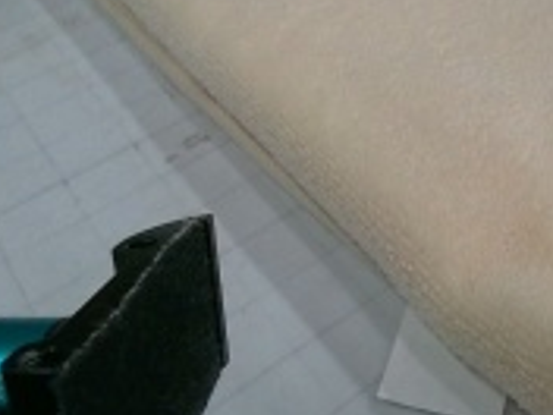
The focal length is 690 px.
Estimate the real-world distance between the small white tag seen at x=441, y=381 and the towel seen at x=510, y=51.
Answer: approx. 3.8in
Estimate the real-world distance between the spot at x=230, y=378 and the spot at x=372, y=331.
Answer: approx. 1.4in
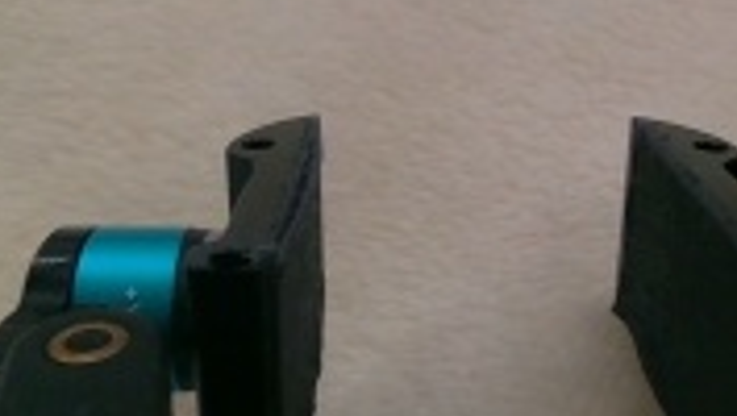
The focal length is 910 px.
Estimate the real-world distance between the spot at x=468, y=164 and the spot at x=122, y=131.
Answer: approx. 2.5in
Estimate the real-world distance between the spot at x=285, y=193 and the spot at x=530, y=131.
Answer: approx. 3.6in
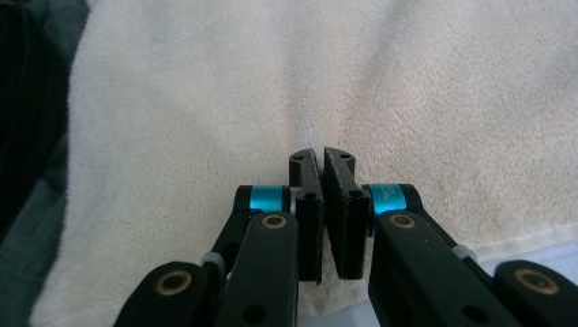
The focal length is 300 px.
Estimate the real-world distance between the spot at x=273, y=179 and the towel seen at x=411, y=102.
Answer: approx. 3.0in
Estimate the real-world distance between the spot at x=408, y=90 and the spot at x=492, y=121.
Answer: approx. 1.6in
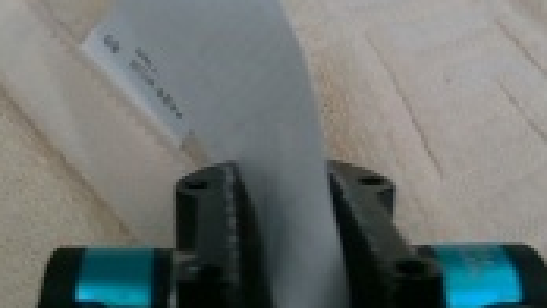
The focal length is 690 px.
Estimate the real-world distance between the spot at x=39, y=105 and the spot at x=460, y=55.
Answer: approx. 3.3in
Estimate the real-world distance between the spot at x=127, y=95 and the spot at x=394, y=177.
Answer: approx. 2.0in
